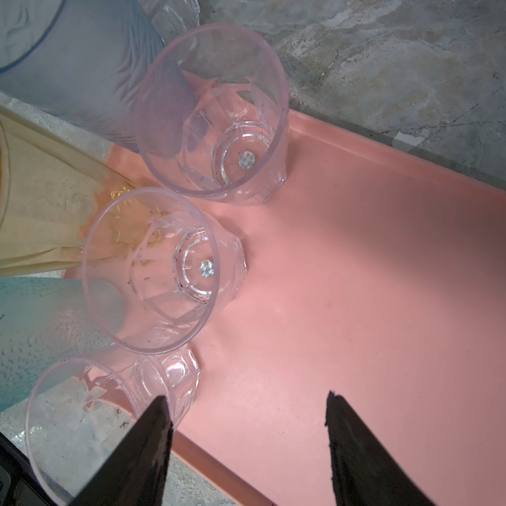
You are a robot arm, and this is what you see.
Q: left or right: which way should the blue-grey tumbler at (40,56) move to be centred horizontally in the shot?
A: right
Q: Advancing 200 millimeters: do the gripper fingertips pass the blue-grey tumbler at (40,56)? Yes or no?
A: yes
